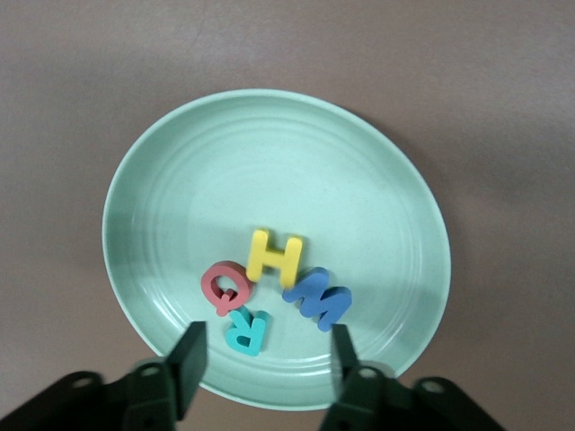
remaining end effector advance to the mint green plate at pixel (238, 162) in cm? No need to be exact. Leave out the unit. 5
Does aligning the hand with the mint green plate involve moving right? No.
Homework: given the wrist camera view, must the robot's hand move up or down to point directly at the mint green plate? up
